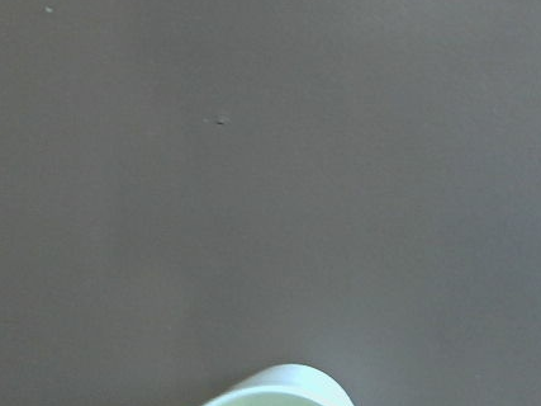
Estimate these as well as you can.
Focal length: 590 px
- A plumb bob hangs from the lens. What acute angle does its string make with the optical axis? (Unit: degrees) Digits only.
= 8
